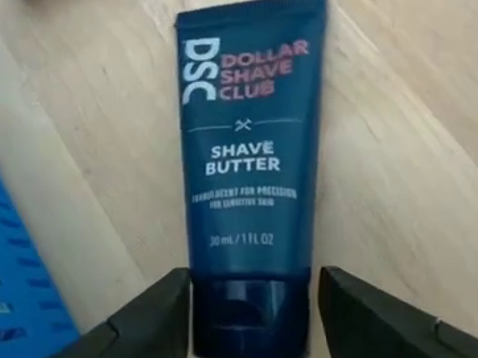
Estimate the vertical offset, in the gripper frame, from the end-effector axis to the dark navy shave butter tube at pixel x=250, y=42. Shift 2.3 in up.
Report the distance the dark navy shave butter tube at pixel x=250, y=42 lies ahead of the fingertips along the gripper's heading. Around 1.1 in to go.
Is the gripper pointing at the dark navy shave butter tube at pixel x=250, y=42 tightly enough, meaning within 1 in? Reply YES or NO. NO
